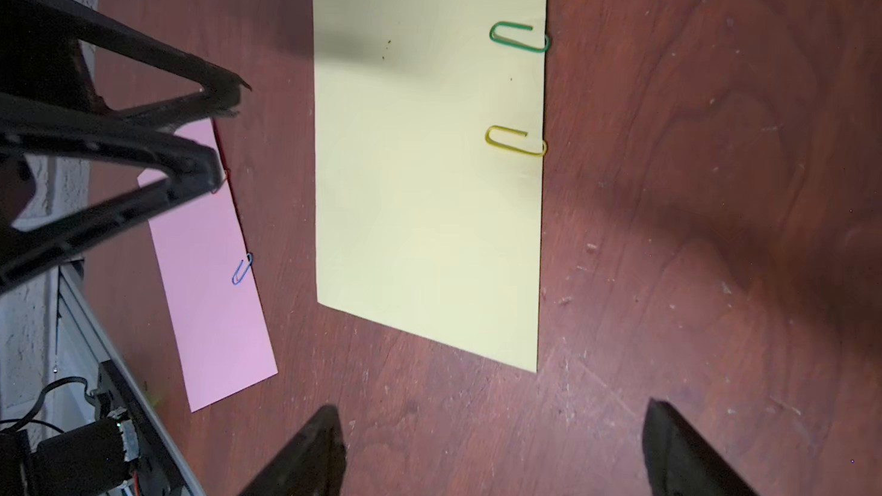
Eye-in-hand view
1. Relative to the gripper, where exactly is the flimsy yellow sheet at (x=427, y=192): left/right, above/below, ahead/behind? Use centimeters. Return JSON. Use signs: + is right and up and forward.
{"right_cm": -3, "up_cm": 0, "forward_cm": 11}
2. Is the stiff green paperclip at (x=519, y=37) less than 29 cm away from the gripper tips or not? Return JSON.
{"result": true}
